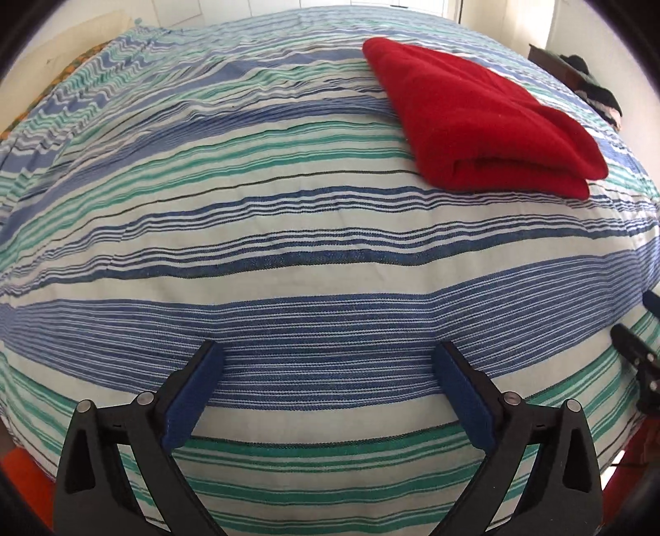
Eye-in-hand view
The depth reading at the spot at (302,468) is 7.6 centimeters.
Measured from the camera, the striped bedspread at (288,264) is 11.7 centimeters away.
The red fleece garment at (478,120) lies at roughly 11.3 centimeters from the camera.
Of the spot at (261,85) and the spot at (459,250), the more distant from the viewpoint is the spot at (261,85).
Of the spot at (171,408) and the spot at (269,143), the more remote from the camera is the spot at (269,143).
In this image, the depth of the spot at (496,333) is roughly 9.3 centimeters.
